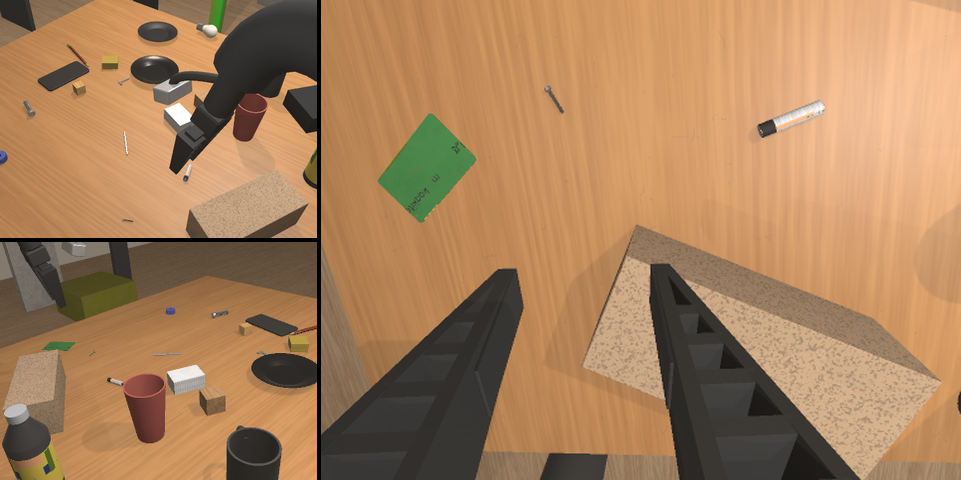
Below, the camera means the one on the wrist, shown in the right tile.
Relative to the camera, the box at x=782, y=334 sits at a depth of 23.4cm.
In camera coordinates, the battery at x=791, y=119 has a depth of 25.9cm.
Measured in 3D, the distance from the box at x=782, y=334 to the card at x=426, y=168 is 31.2cm.
